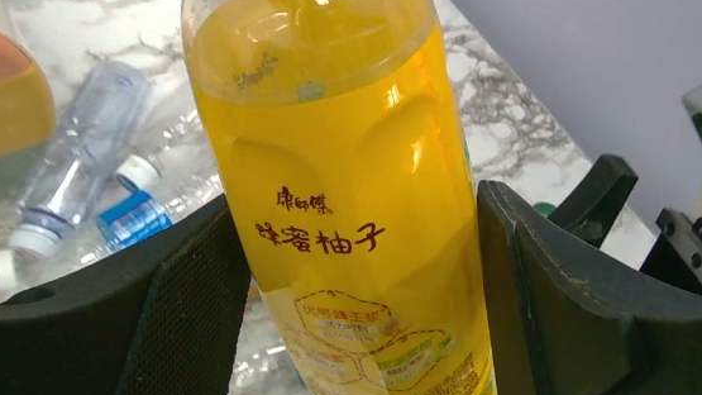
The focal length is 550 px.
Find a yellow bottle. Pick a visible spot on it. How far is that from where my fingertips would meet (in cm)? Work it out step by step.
Where the fingertips would meet: pixel (367, 193), depth ≈ 14.9 cm
Yellow bottle: pixel (313, 32), depth ≈ 9.1 cm
Forward = object depth - fingertip depth = 9.1 - 14.9 = -5.8 cm
Right of the fingertips ≈ -0.6 cm
Down from the fingertips ≈ -3.4 cm
Distance = √(forward² + right² + down²) = √((-5.8)² + (-0.6)² + (-3.4)²) = 6.7 cm
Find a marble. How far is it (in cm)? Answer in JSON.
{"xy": [96, 17], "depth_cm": 57.9}
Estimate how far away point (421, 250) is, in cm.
11.4
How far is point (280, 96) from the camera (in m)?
0.093
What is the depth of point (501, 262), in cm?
11.5
